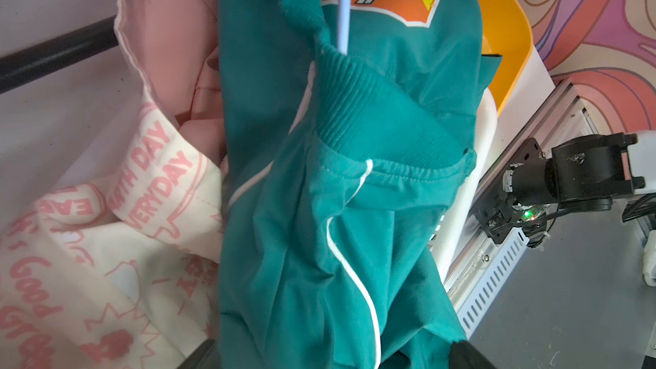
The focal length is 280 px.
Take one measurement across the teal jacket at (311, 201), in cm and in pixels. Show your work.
Actual size ≈ 12.2 cm
Edge pixels: (226, 201), (453, 202)
Size in pixels = sqrt((453 - 226)^2 + (202 - 201)^2) = 227 px
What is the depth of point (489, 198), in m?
0.429
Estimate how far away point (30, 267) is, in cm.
11.3
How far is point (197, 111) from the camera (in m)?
0.195
